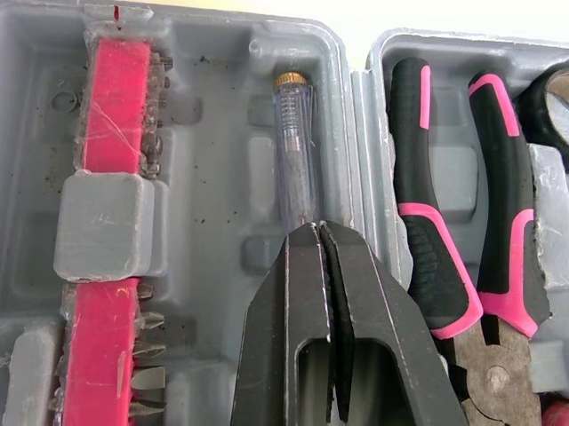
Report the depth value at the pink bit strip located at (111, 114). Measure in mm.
103
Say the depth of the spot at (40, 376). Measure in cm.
8.9
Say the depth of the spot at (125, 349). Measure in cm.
9.1
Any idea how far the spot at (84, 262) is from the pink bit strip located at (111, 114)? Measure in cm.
4.4
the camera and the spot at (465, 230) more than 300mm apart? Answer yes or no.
No
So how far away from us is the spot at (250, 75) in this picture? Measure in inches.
4.7
